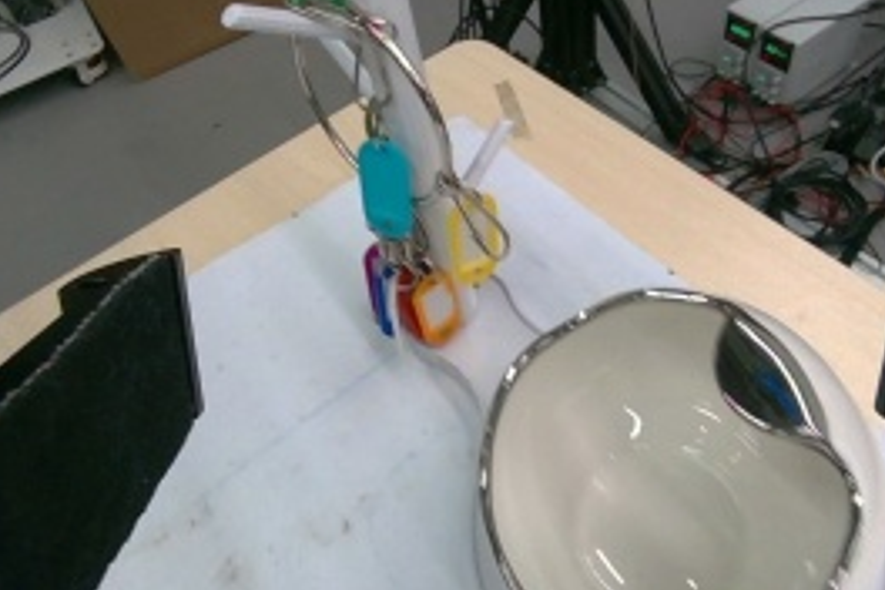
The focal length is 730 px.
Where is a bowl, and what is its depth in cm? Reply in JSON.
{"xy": [682, 524], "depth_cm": 28.2}
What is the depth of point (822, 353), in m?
0.363
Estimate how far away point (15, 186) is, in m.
1.534
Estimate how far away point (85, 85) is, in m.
1.737
